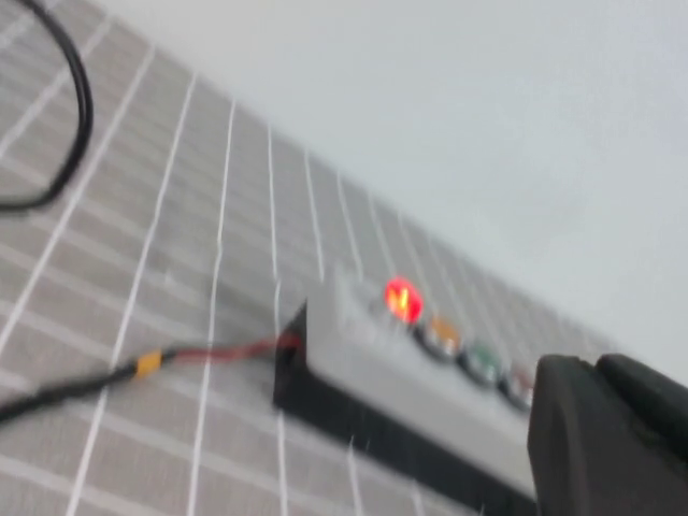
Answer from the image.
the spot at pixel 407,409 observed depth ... 37.1cm
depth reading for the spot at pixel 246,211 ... 56.4cm
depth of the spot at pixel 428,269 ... 74.5cm
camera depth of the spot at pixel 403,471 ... 39.1cm
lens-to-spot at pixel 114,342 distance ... 33.6cm
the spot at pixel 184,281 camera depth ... 41.7cm
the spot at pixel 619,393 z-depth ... 9.9cm
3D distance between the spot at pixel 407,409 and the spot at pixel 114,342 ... 16.4cm
